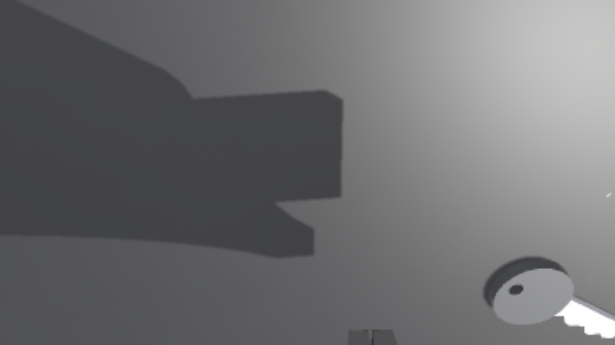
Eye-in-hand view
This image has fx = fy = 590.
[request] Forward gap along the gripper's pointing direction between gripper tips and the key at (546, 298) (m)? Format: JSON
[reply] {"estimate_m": 0.024}
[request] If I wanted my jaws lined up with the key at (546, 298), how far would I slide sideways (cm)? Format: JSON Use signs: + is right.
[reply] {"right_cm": 5.1}
